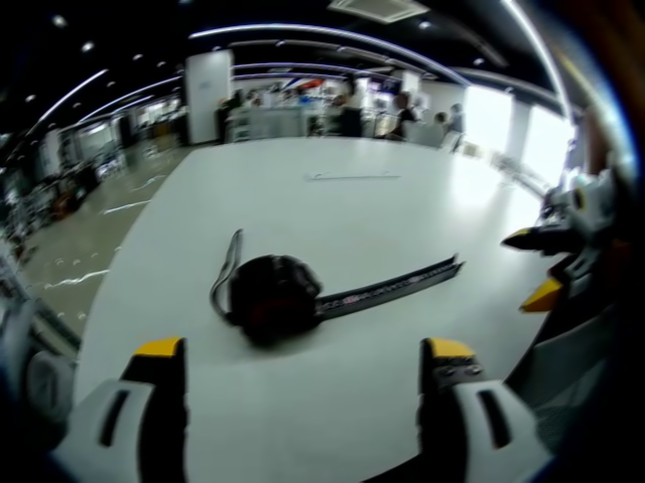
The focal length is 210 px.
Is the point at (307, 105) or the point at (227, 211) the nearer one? The nearer one is the point at (227, 211).
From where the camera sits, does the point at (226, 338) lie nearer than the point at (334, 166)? Yes
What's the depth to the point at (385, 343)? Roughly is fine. That's 21 cm.
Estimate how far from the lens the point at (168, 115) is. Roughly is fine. Maybe 409 cm.
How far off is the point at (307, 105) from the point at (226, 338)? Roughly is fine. About 469 cm, straight-line.
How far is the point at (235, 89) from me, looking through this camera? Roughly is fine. Maybe 461 cm.
